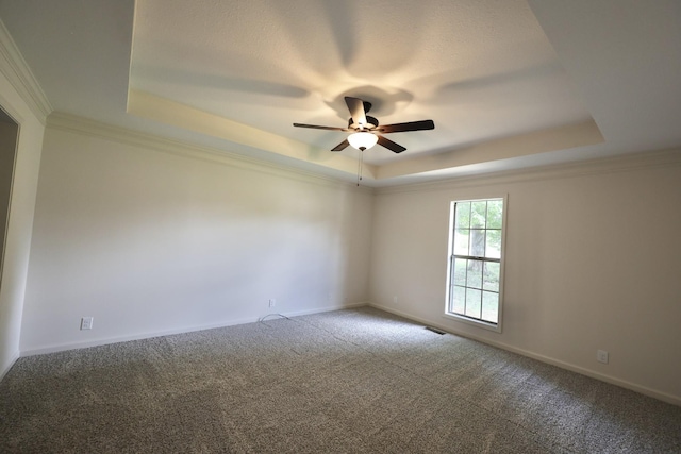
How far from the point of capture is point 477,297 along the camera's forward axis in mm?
4152

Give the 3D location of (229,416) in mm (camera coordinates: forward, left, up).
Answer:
(2033, 792, -1349)

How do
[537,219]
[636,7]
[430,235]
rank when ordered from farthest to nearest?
[430,235], [537,219], [636,7]

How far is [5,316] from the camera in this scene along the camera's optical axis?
90.3 inches

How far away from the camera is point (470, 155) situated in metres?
3.62

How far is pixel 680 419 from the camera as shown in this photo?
2.33 m

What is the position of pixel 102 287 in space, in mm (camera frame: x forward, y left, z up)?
(3068, 2557, -652)

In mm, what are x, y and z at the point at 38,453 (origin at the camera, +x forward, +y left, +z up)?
(1600, 1691, -1270)

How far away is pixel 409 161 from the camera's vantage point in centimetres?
438

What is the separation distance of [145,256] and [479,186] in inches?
176

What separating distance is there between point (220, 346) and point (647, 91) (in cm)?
424

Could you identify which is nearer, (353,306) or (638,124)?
(638,124)

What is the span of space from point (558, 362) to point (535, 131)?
2620 millimetres

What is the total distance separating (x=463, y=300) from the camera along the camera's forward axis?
170 inches

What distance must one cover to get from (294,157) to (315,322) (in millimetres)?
2430

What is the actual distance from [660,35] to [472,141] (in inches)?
83.2

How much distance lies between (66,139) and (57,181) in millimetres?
428

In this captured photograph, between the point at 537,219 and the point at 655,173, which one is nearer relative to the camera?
the point at 655,173

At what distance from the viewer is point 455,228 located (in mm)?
4484

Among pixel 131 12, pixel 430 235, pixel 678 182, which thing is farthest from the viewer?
pixel 430 235

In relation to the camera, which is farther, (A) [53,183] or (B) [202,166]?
(B) [202,166]

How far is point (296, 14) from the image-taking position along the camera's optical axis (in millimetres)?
1661

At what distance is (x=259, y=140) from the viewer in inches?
138
